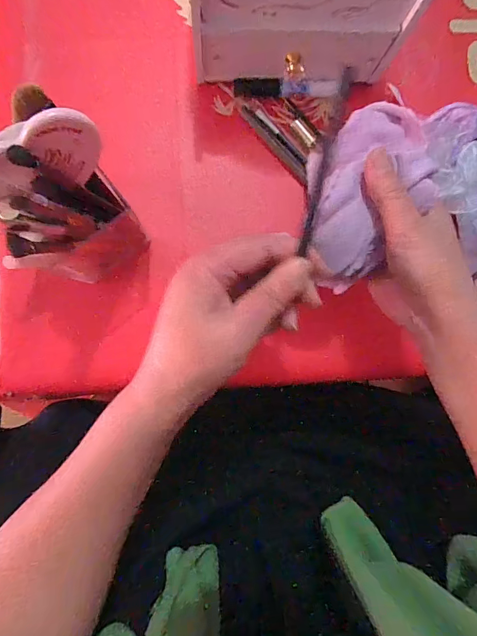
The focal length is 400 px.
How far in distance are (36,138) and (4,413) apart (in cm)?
25.5

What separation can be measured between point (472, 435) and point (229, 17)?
0.367m

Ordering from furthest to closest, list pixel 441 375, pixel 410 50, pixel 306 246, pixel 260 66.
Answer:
pixel 410 50, pixel 260 66, pixel 441 375, pixel 306 246

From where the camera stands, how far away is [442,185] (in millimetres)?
330

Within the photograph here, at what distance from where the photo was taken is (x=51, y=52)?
1.228ft

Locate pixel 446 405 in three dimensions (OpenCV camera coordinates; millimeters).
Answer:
(154, 64, 297)

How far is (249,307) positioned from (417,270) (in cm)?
11.5

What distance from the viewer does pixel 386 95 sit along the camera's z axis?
383 millimetres

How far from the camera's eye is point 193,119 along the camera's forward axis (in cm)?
37.5

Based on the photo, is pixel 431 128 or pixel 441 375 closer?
pixel 441 375

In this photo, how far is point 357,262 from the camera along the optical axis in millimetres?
286

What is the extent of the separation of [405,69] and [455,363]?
1.036ft

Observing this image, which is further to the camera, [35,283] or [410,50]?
[410,50]

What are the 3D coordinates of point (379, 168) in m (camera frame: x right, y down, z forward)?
(0.094, -0.100, 0.260)

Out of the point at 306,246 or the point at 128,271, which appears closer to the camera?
the point at 306,246

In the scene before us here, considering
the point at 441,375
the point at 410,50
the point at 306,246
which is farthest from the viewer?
the point at 410,50

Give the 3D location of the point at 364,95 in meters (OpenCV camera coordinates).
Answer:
(0.126, -0.223, 0.387)

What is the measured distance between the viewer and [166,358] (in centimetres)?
23.1

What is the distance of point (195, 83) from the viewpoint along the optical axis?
0.374 meters

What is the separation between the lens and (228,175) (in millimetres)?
375

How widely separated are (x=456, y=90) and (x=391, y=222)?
0.253 meters

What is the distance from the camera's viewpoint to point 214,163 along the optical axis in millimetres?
376

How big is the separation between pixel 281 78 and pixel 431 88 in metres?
0.166
